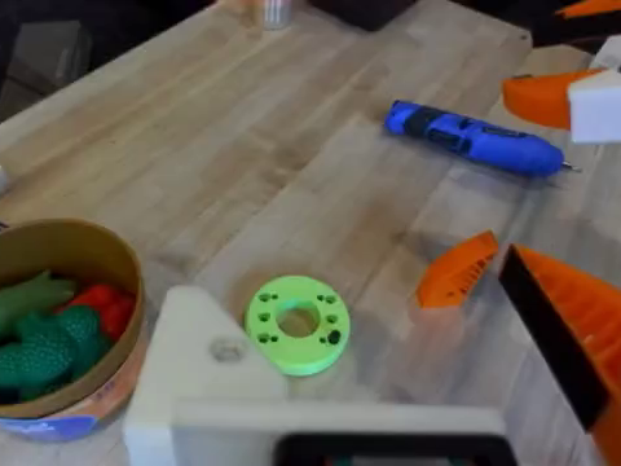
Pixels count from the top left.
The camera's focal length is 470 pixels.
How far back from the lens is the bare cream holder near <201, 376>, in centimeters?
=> 10.0 cm
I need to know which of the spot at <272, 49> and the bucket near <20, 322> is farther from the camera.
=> the spot at <272, 49>
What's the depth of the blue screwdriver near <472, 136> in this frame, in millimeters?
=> 560 mm
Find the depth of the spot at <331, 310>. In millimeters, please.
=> 410 mm
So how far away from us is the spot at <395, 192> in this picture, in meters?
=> 0.540 m
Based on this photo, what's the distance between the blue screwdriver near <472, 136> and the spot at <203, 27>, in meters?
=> 0.434 m
